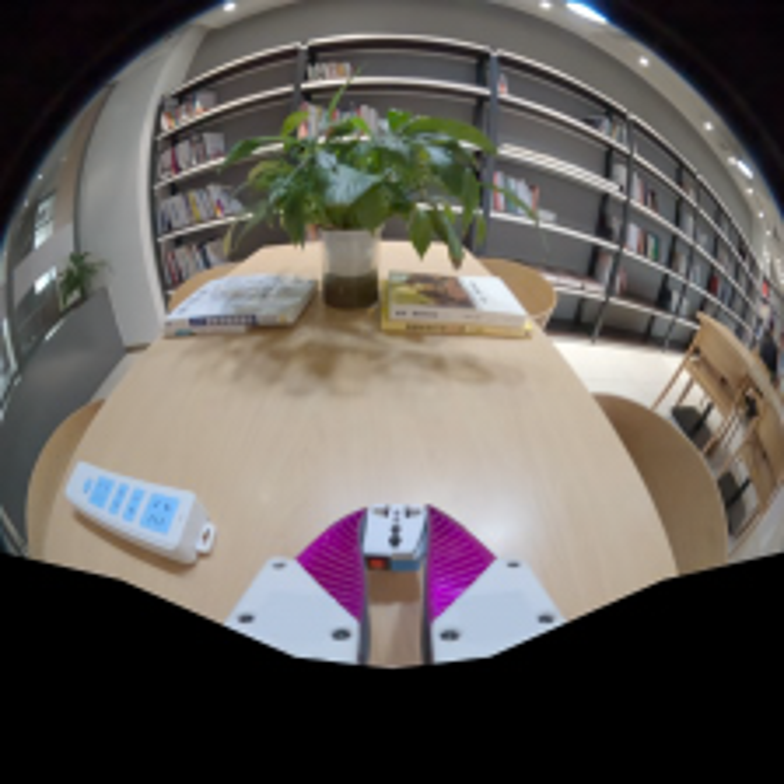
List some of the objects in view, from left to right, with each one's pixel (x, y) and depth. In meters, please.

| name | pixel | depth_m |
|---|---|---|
| stacked book | [180, 264] | 1.625 |
| stacked book | [190, 208] | 1.374 |
| wooden chair | [197, 281] | 0.728 |
| stacked book | [236, 302] | 0.436 |
| white power strip | [285, 607] | 0.070 |
| stacked book | [411, 302] | 0.415 |
| wooden chair | [530, 288] | 0.766 |

